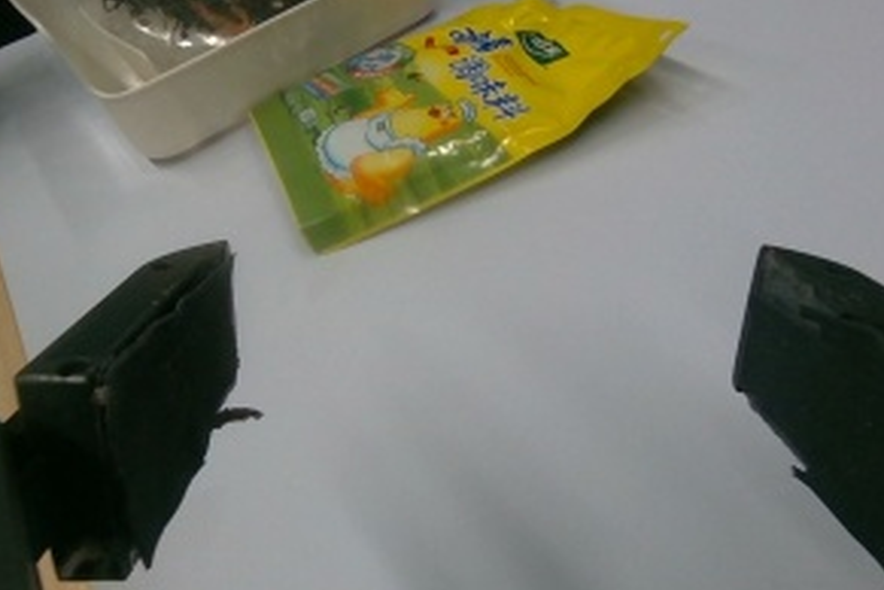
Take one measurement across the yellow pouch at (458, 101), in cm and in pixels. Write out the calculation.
True span: about 19.6 cm
Edge pixels: (283, 182), (636, 19)
Apparent span = sqrt((636 - 283)^2 + (182 - 19)^2) = 389 px
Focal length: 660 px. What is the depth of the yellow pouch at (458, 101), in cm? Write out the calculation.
Depth = focal length * true span / apparent span = 660 * 19.6 / 389 = 33.3 cm
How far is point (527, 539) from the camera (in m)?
0.19
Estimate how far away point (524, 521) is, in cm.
19.4
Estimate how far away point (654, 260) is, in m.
0.25
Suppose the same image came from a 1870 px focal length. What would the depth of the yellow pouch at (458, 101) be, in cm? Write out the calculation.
Depth = focal length * true span / apparent span = 1870 * 19.6 / 389 = 94.2 cm
